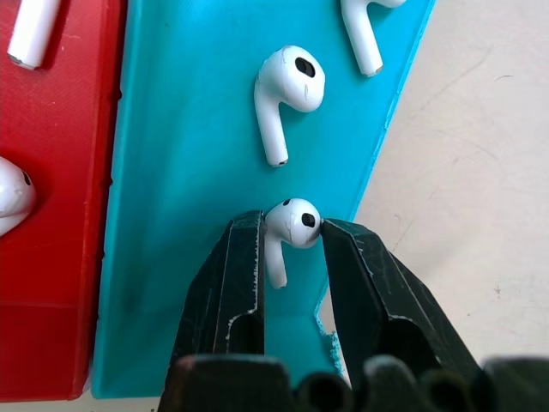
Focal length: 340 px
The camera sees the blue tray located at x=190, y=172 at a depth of nine centimetres.
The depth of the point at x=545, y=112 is twelve centimetres.
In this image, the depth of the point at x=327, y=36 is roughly nine centimetres.
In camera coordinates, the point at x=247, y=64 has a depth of nine centimetres.
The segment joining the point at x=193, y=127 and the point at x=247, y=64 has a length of two centimetres.
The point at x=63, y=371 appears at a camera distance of nine centimetres.
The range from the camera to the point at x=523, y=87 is twelve centimetres.
